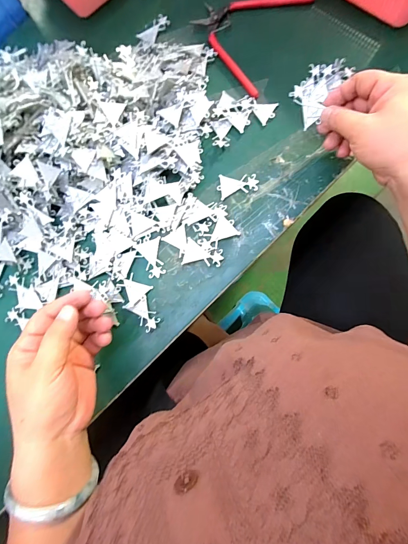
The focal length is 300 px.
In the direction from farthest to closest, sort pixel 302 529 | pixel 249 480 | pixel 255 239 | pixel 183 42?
pixel 183 42 → pixel 255 239 → pixel 249 480 → pixel 302 529

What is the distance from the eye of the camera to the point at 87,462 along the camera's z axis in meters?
0.27

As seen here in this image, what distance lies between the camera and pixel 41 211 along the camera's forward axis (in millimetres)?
342

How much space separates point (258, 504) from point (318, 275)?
0.38 meters

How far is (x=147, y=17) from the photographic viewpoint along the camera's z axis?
15.54 inches

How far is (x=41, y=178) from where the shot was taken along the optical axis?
1.073 feet

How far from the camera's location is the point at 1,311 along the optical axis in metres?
0.35

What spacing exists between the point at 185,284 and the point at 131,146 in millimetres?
161

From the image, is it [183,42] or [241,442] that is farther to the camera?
[183,42]

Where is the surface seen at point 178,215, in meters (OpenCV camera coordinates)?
(-0.029, -0.064, 0.331)

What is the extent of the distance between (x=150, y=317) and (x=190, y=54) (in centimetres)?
32.2

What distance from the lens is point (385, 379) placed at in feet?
0.54

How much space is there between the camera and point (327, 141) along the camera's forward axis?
303 millimetres

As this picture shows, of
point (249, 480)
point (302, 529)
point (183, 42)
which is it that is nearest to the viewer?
point (302, 529)

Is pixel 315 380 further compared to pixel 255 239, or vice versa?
pixel 255 239

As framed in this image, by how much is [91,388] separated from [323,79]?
402 mm

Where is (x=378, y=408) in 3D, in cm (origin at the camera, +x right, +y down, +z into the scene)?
(8.6, 6.7, 15.2)

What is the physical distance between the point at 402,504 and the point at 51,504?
242mm

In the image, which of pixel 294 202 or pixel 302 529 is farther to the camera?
pixel 294 202

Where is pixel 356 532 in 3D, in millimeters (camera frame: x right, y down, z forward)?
(62, 105, 127)

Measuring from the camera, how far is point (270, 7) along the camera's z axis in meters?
0.36

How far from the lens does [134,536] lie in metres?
0.16

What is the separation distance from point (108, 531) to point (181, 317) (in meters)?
0.18
